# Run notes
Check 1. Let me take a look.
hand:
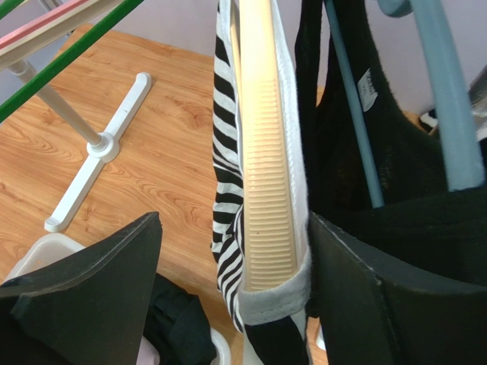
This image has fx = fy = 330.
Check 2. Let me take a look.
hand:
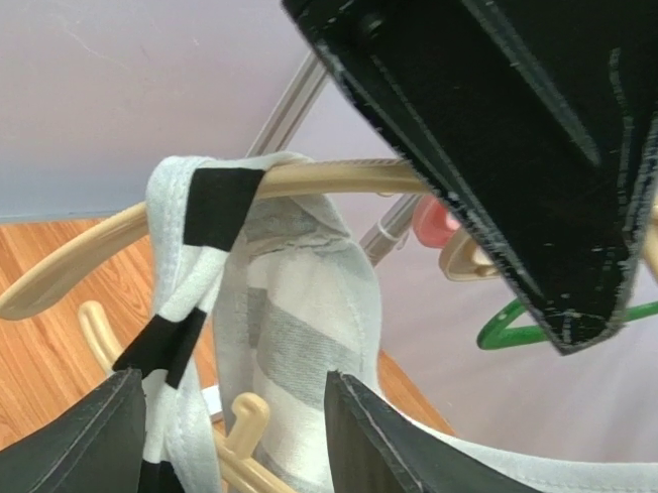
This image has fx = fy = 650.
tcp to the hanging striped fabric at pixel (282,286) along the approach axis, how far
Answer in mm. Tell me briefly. About 34 millimeters.
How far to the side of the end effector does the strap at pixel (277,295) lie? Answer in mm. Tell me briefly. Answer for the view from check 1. 17 millimeters right, roughly.
